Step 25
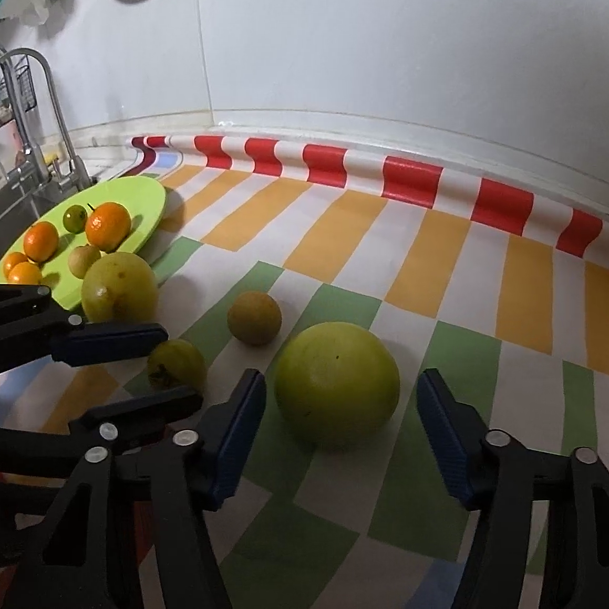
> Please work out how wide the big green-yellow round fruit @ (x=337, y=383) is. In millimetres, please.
46
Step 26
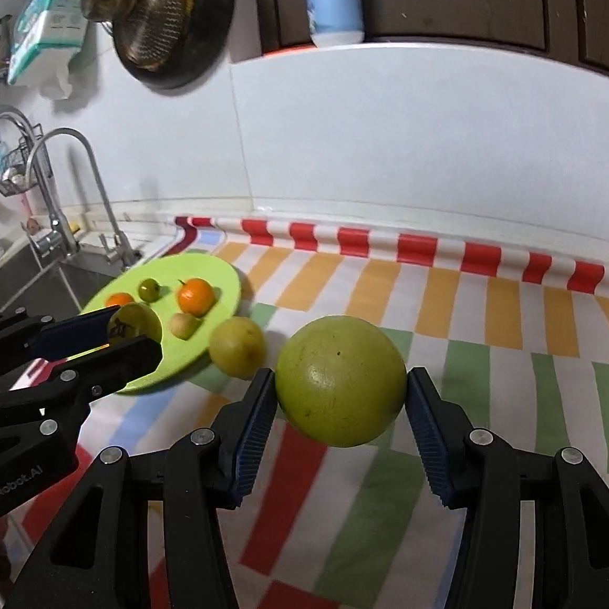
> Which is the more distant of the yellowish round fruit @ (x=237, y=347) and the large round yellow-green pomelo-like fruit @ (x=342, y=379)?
yellowish round fruit
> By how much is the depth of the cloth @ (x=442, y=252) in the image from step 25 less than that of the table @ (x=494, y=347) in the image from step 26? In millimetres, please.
51
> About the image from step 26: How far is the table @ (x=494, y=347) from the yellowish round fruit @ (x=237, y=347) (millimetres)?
219
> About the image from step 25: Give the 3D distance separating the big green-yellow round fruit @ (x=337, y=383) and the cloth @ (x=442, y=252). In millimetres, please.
143
